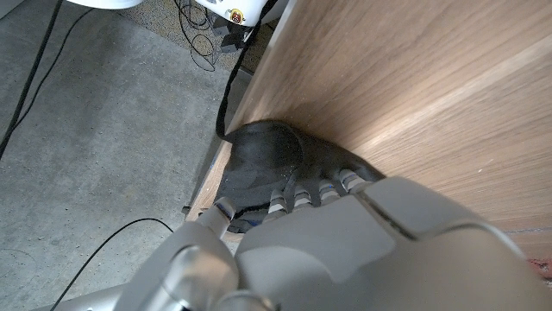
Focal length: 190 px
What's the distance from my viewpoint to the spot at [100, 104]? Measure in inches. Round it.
31 inches.
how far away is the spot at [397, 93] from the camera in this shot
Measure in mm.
126 millimetres.
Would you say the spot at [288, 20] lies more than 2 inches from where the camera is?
Yes.
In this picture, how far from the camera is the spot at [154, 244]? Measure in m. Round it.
0.71 metres.
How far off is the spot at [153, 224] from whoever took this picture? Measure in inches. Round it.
29 inches.
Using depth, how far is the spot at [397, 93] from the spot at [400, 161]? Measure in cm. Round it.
9 centimetres.
